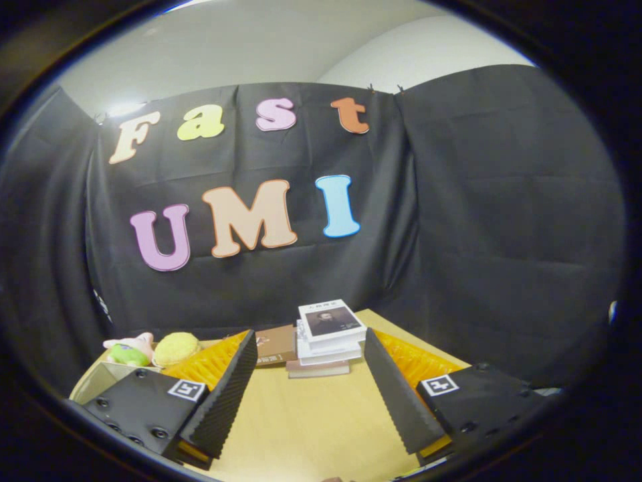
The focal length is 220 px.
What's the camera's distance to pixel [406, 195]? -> Looks like 1075 mm.
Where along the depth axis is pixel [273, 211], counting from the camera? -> Maybe 947 mm.
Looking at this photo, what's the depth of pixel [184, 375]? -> I'd say 69 mm.
